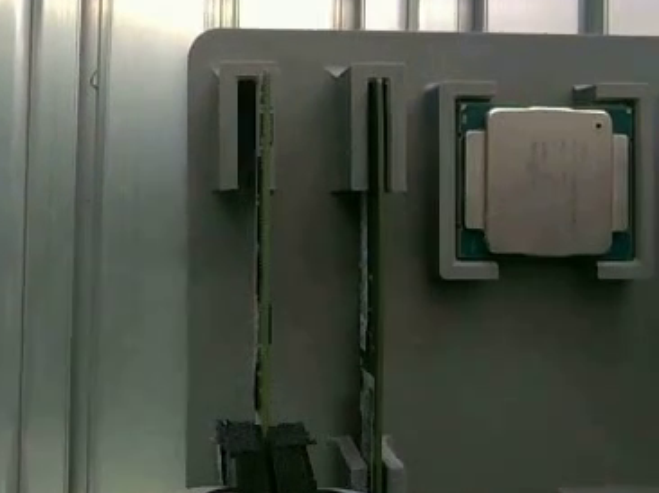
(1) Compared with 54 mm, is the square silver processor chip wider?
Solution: No.
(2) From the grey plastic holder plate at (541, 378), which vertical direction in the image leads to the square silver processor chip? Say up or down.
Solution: Up.
